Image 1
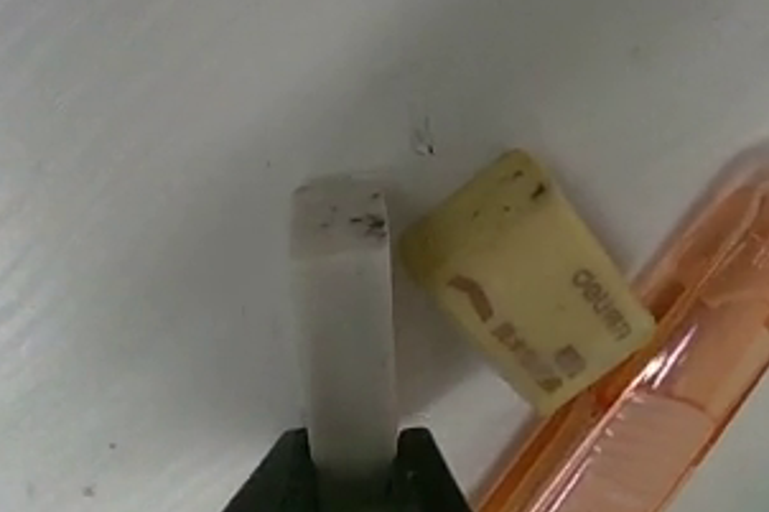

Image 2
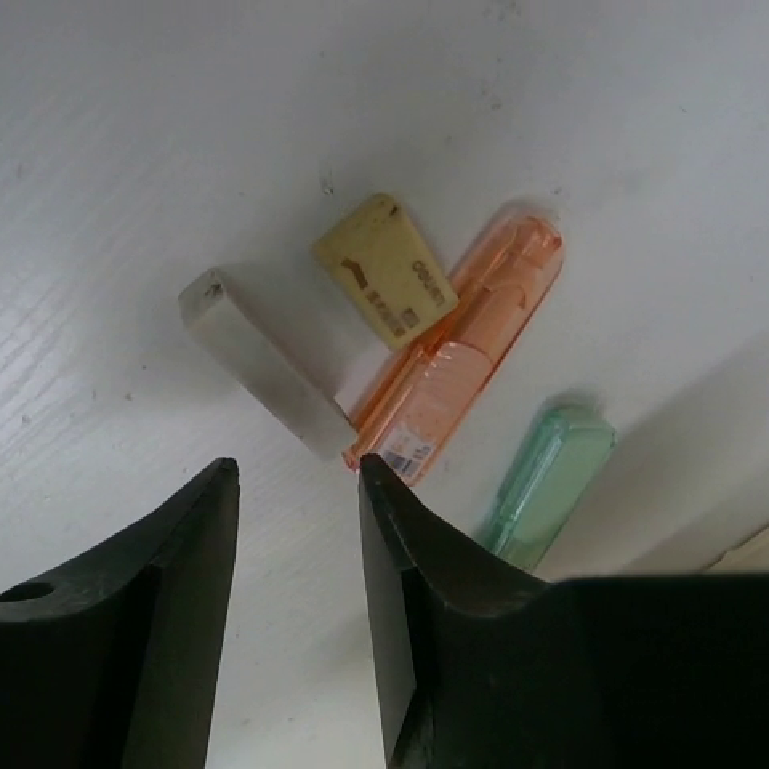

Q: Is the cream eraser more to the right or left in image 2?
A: Left
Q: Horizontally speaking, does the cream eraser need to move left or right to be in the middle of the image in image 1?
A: Left
